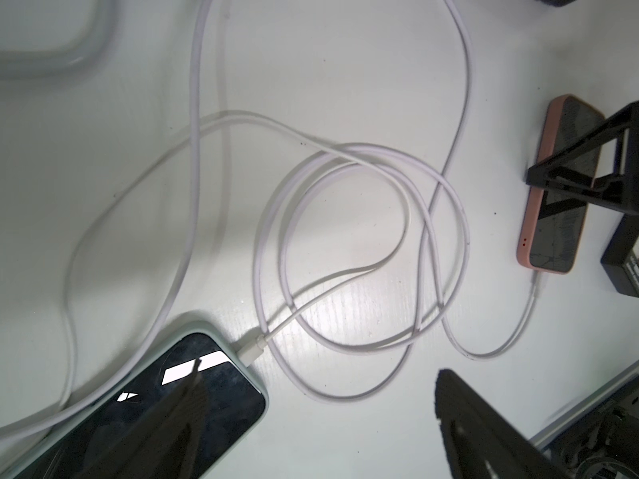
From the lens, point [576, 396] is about 305 millimeters away.
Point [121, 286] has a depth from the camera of 139 millimeters.
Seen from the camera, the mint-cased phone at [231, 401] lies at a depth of 160 millimeters.
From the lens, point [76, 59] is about 121 millimeters away.
